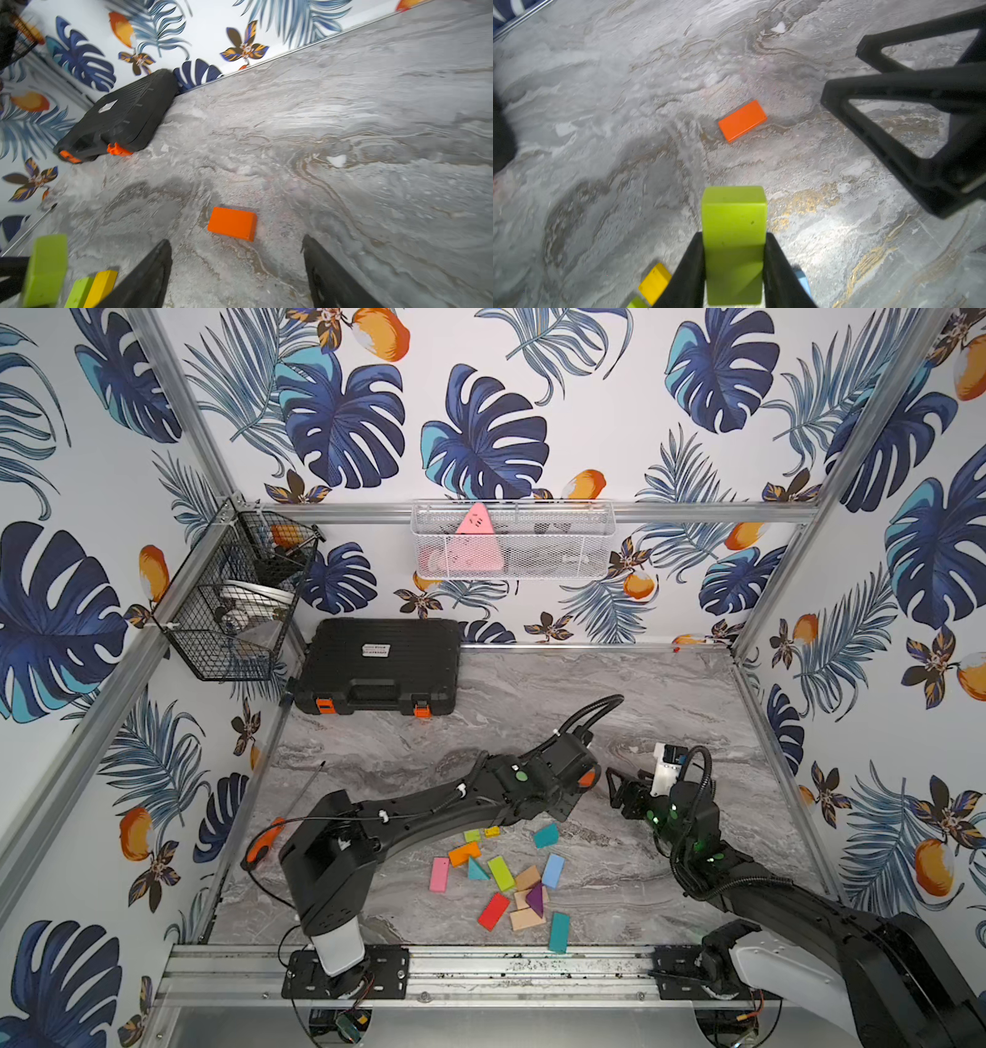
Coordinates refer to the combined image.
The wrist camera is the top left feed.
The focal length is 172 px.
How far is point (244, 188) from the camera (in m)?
0.252
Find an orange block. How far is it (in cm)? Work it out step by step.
Position in the image: (232, 223)
Edge pixels: (210, 217), (256, 228)
Apparent size = √((256 - 210)² + (228 - 217)²) = 47 px
Physical size ≈ 6.2 cm
Depth = focal length · physical size / apparent size = 172 · 6.2 / 47 = 22.7 cm
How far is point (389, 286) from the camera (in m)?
0.141
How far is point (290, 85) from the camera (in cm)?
35.8
